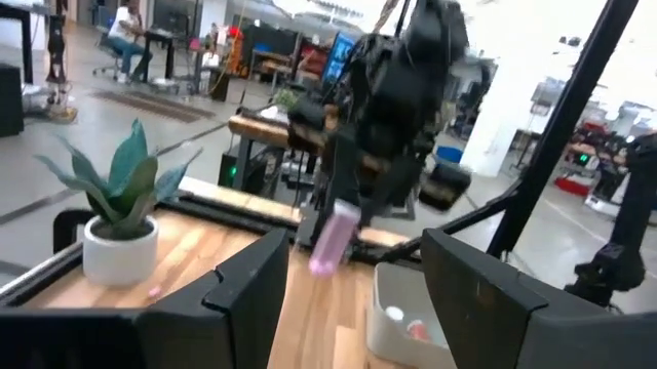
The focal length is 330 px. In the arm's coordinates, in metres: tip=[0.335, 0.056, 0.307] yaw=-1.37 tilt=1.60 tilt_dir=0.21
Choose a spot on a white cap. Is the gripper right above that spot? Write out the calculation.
White cap: at (393, 312)
Going straight down, the gripper lands: below the image
Error right in the image ≈ 0.143 m
Error up in the image ≈ 0.306 m
Image right, in the arm's axes = (cos(yaw), sin(yaw)) = (cos(-1.37), sin(-1.37)) = (0.199, -0.980)
Image up, in the arm's axes = (-sin(yaw), cos(yaw)) = (0.980, 0.199)
Move = error right * image right + error up * image up = 0.143 * (0.199, -0.980) + 0.306 * (0.980, 0.199) = (0.328, -0.079) m
Target = tip + move = (0.335, 0.056) + (0.328, -0.079) = (0.663, -0.023) m
Distance to move = sqrt(0.328^2 + (-0.079)^2) = 0.337 m
Lined up (within 0.02 m)? 0.337 >= 0.02, so no
